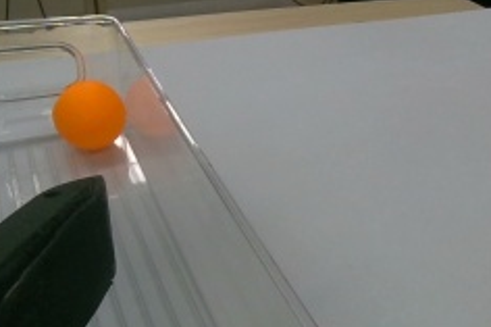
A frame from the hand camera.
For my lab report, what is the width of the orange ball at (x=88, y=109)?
1.5 inches
